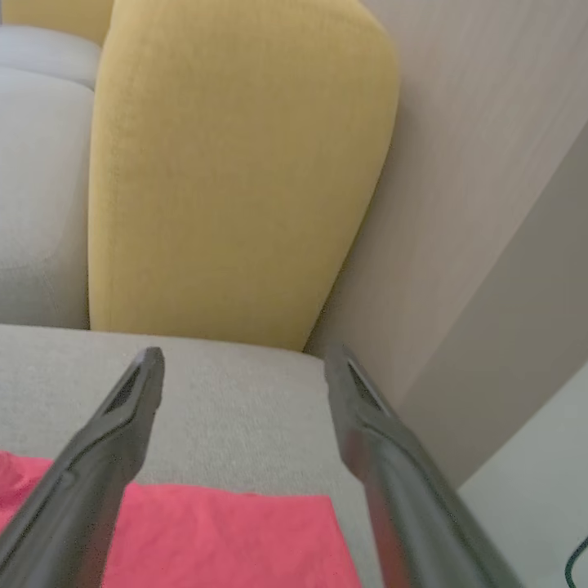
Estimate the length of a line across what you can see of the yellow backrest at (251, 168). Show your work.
Real size ≈ 29.6 cm
Opposite edges: (91, 154), (376, 179)
Size in the image = √((376 − 91)² + (179 − 154)²) = 286 px
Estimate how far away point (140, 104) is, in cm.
35.0
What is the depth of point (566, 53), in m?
0.276
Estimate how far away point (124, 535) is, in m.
0.193
